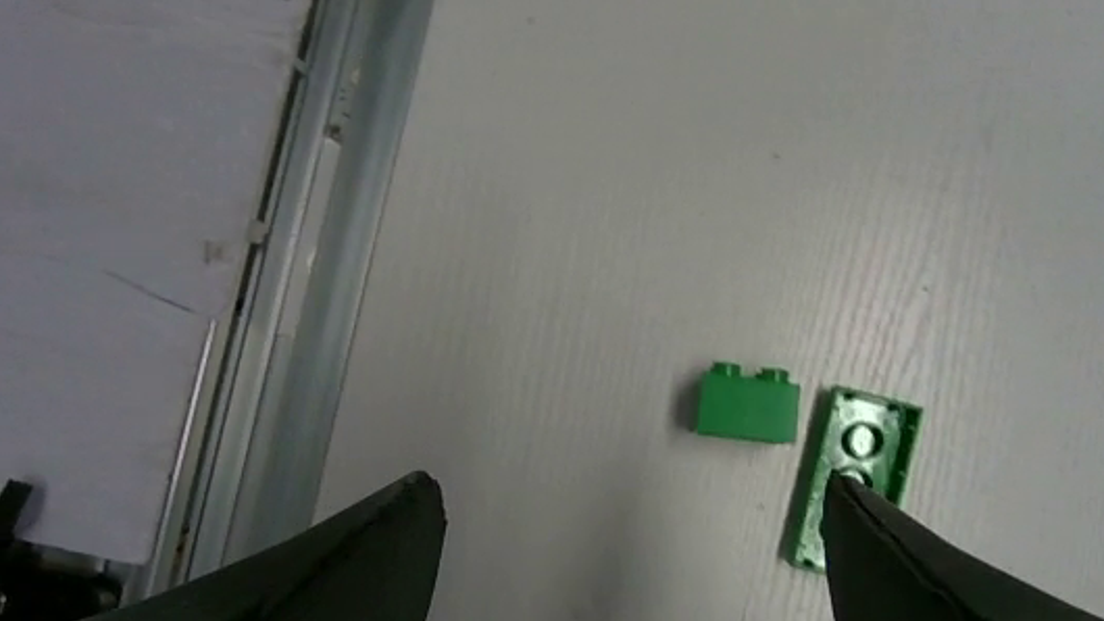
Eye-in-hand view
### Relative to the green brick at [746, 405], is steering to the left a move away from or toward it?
away from

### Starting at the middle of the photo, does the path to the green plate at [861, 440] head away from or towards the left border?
away from

